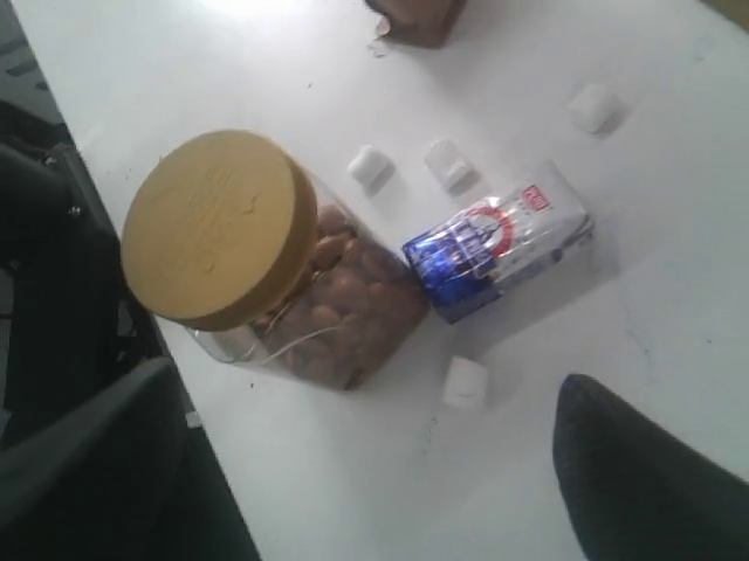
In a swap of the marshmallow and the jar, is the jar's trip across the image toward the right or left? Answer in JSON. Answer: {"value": "right"}
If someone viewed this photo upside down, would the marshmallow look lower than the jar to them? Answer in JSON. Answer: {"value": "no"}
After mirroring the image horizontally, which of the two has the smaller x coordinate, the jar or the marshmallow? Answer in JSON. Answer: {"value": "the marshmallow"}
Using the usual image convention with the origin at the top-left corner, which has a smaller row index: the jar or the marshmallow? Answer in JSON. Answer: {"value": "the jar"}
